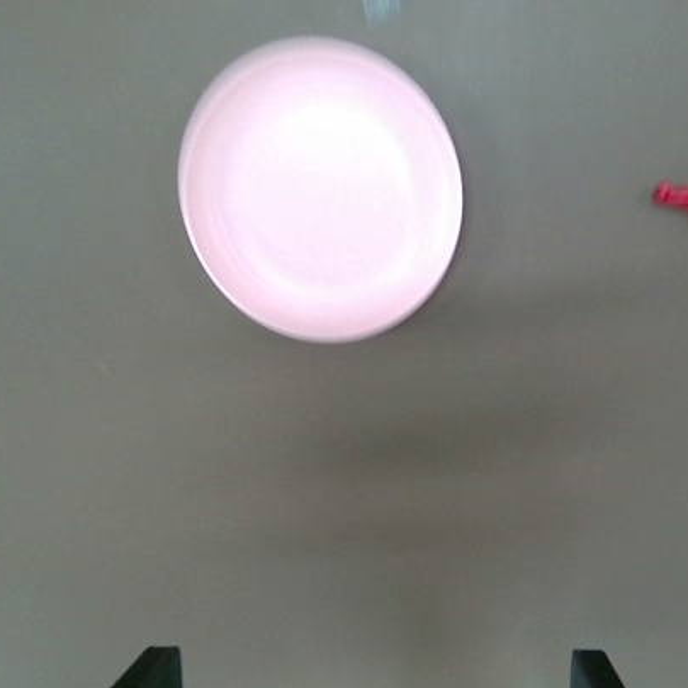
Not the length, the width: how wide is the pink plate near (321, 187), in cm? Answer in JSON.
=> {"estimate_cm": 19.5}
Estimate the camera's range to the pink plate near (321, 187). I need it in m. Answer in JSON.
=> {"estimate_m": 0.469}
